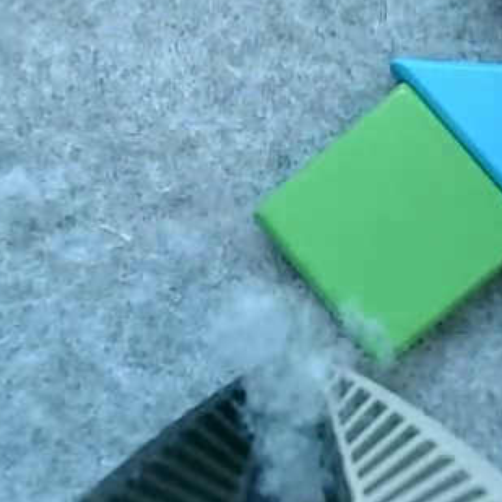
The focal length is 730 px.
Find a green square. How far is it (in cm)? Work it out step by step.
Position in the image: (393, 223)
Opposite edges: (317, 290), (472, 158)
Size in the image = sqrt((472 - 317)^2 + (290 - 158)^2) = 204 px
Actual size ≈ 3.4 cm
Distance = focal length * actual size / size in the image = 730 * 3.4 / 204 = 12.2 cm
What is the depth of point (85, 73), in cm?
13.7
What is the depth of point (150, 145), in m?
0.135
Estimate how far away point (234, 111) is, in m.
0.134
